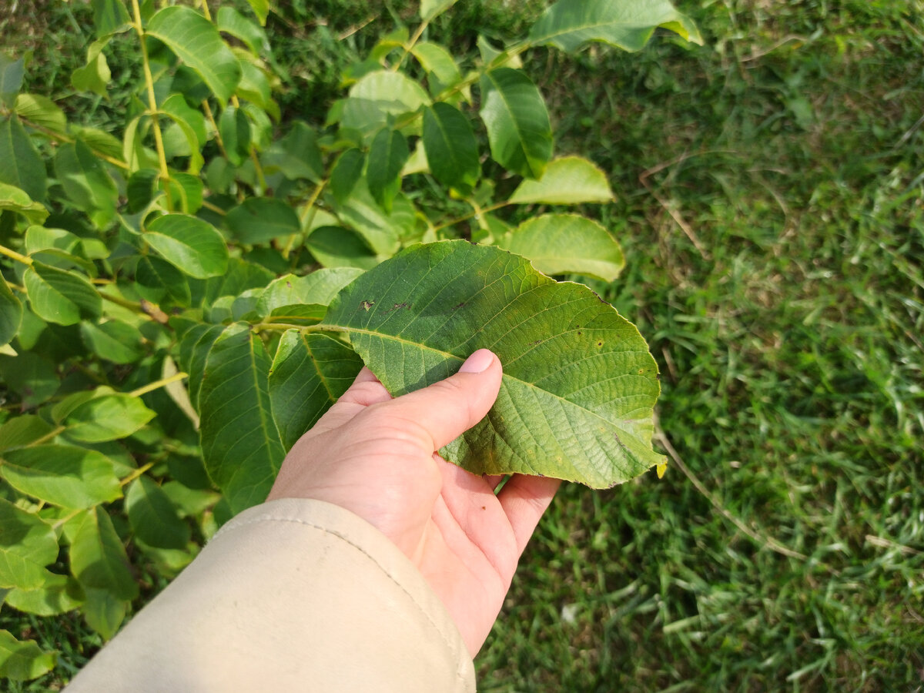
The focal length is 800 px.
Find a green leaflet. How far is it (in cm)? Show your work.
Position in the image: (537, 349)
Opposite edges: (359, 277), (661, 457)
Apparent span = sqrt((661 - 359)^2 + (457 - 277)^2) = 352 px
Actual span: about 13.5 cm
Distance = focal length * actual span / apparent span = 800 * 13.5 / 352 = 30.7 cm
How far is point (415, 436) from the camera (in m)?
0.291
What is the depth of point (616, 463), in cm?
30.3
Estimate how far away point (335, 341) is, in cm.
31.6
